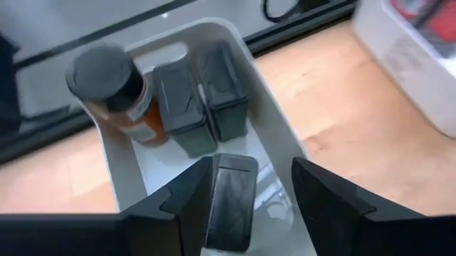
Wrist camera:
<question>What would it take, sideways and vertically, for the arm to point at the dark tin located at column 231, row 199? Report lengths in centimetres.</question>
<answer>left by 0.9 / down by 3.0</answer>
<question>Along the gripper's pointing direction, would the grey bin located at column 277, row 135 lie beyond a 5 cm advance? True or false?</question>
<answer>true</answer>
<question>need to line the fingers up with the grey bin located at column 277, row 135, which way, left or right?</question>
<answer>right</answer>
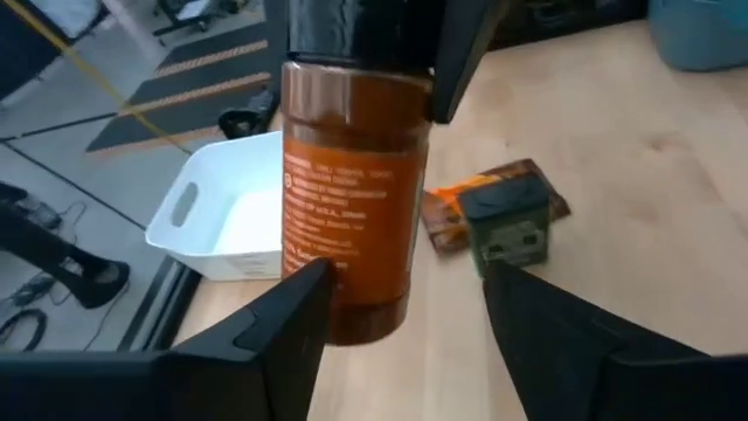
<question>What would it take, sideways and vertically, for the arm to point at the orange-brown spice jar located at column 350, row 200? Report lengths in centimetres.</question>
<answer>left by 1.7 / up by 2.5</answer>
